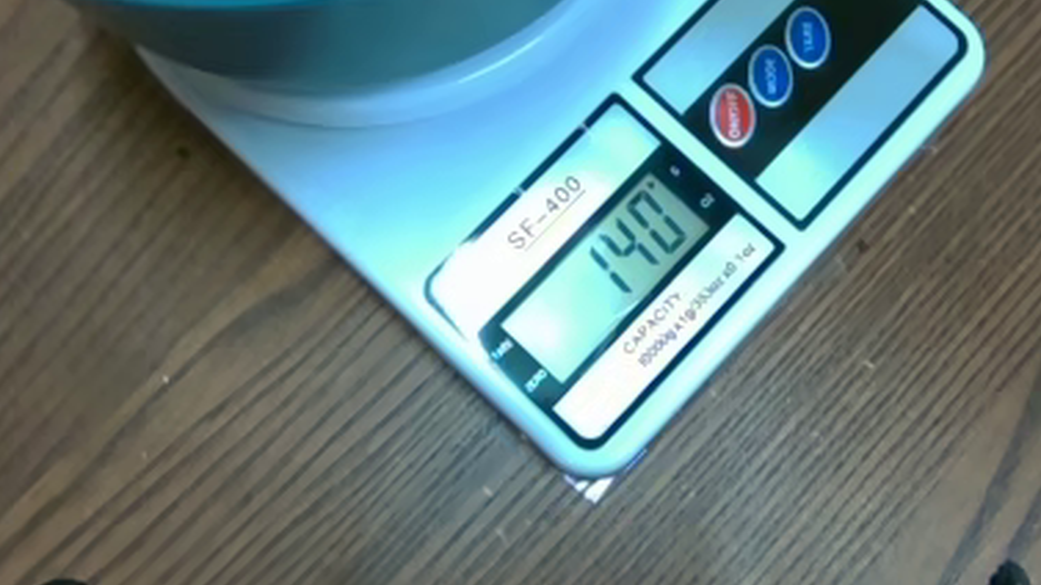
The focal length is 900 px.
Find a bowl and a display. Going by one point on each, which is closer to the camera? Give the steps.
Bowl: pixel (357, 34), depth: about 15.6 cm
Display: pixel (614, 263), depth: about 21.2 cm
Depths: 15.6 < 21.2
Closer: bowl
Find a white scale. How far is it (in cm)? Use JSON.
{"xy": [584, 194], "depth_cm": 21.4}
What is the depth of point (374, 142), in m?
0.22
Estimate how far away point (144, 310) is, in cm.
23.3
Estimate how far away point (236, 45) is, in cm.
15.8
